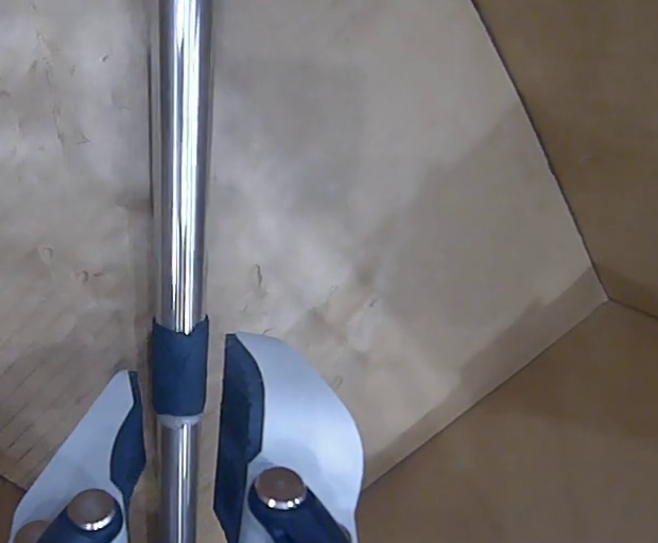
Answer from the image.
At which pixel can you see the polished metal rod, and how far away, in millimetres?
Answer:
[180, 108], 136 mm
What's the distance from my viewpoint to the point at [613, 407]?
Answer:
218 mm
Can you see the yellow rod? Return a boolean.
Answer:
false
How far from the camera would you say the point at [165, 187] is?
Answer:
142 mm
